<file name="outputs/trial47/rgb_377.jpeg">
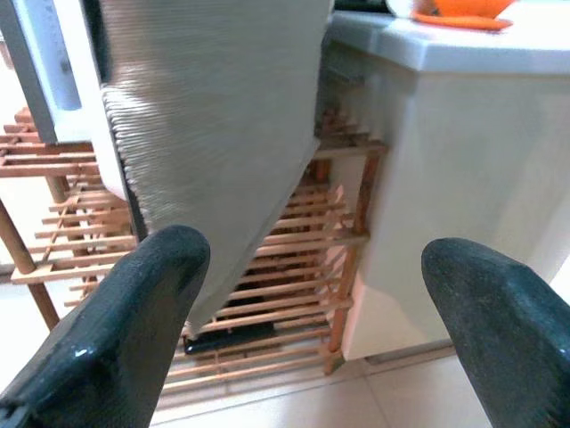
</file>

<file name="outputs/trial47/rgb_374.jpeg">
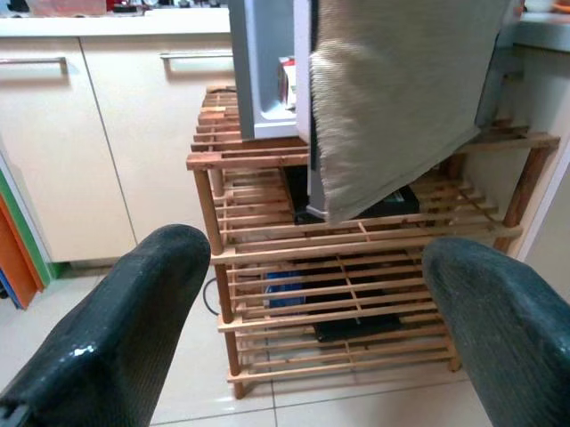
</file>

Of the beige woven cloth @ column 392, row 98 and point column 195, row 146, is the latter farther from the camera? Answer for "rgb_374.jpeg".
Yes.
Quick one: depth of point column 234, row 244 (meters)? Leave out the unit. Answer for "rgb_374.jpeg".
0.660
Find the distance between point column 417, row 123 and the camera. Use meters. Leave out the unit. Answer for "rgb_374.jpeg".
0.403
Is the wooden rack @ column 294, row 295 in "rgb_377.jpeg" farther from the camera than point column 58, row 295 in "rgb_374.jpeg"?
No.
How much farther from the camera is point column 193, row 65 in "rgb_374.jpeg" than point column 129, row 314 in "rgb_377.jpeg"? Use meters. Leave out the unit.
0.848
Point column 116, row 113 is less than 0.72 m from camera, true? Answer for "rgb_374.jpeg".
No.
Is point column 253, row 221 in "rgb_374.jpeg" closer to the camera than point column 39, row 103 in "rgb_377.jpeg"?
No.
